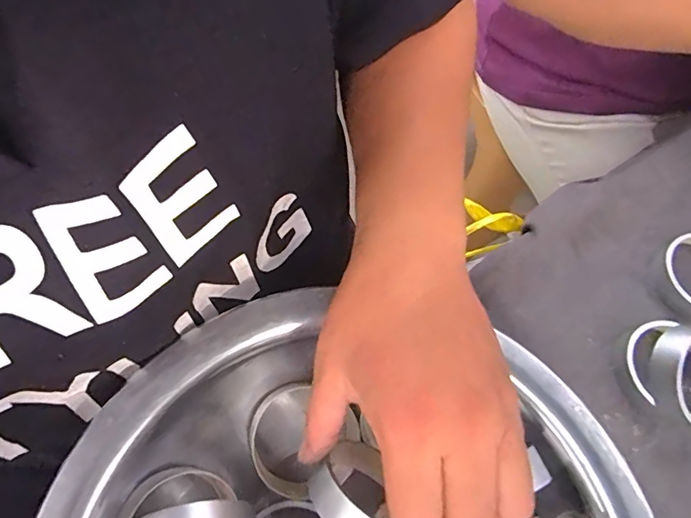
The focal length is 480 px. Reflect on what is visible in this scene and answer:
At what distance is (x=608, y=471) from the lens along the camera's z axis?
0.259m

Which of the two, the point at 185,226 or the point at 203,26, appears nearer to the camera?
the point at 203,26

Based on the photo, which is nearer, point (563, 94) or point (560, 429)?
point (560, 429)

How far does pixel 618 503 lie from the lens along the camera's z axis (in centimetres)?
25.4

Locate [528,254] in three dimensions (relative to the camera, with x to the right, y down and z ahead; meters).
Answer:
(0.143, -0.003, 0.383)

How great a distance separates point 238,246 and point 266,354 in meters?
0.077

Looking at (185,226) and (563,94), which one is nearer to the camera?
(185,226)

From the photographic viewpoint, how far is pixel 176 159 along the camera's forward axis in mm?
200

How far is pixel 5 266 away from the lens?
0.194m

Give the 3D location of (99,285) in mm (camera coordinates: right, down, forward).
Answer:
(-107, 12, 206)

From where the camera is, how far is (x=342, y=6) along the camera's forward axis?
238mm

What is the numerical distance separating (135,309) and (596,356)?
0.306 metres

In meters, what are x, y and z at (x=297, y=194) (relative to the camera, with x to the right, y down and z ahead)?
(-0.030, -0.040, 0.296)

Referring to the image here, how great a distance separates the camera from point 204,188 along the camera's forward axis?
0.214m

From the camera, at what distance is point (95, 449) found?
0.246 meters

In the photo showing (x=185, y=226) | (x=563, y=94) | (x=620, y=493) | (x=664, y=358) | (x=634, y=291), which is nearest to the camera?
(x=185, y=226)

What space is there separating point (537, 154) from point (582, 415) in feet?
1.440

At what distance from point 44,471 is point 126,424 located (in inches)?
5.19

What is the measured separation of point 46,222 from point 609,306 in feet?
1.176

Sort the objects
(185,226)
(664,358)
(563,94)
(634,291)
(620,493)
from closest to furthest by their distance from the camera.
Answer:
(185,226) → (620,493) → (664,358) → (634,291) → (563,94)

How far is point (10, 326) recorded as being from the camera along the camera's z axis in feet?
0.645

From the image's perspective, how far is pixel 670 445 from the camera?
0.320 metres

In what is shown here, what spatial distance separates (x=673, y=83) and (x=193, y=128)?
2.003 feet
